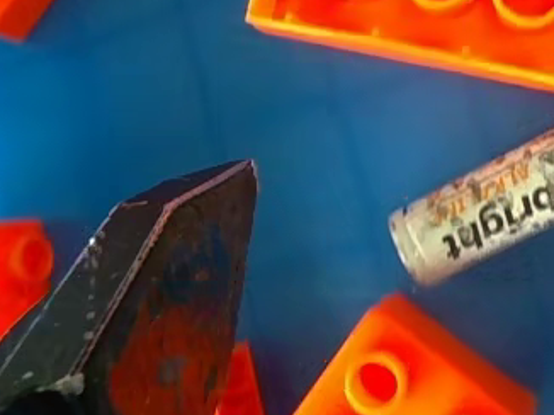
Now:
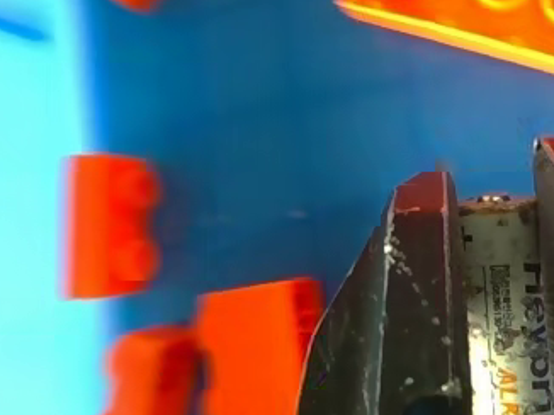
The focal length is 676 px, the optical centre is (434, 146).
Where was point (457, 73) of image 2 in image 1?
[398, 91]
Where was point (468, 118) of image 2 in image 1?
[414, 144]
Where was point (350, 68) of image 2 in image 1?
[270, 94]
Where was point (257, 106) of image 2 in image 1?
[164, 146]
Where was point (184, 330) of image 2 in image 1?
out of view
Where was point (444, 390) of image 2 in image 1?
on the gripper
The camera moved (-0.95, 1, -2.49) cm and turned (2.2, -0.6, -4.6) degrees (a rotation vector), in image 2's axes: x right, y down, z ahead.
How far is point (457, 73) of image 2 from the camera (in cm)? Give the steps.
Same point in image 1: (398, 91)
Lens distortion: small
Without the rotation = (398, 91) rotated by (-2.2, 0.6, 4.6) degrees = (409, 115)
Shift in x = 409 - 457 = -48 px
Pixels from centre = 409 - 434 = -25 px
Depth = (focal length × move right - pixels from centre × move ahead) / shift = (676 × (-0.95) - (-25) × (-2.49)) / (-48) = (-642.2 - 62.25) / (-48) = -704.45 / (-48) = 14.7 cm
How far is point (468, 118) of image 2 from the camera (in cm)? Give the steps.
Same point in image 1: (414, 144)
Lens distortion: small
Without the rotation = (414, 144) rotated by (-2.2, 0.6, 4.6) degrees = (420, 169)
Shift in y = 169 - 118 = 51 px
Pixels from centre = 169 - 146 = 23 px
Depth = (focal length × move down - pixels from centre × move ahead) / shift = (676 × 1 - 23 × (-2.49)) / 51 = (676 - (-57.27)) / 51 = 733.27 / 51 = 14.4 cm
